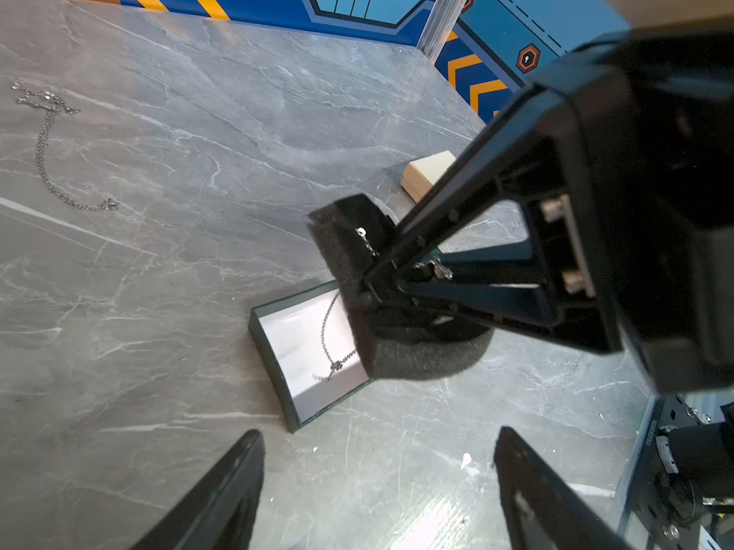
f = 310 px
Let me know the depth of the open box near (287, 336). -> 252 millimeters.
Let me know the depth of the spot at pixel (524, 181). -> 72 millimeters.
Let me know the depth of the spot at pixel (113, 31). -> 347 millimeters.
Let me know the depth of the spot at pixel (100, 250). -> 233 millimeters.
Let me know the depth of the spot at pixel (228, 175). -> 308 millimeters.
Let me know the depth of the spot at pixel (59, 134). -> 265 millimeters.
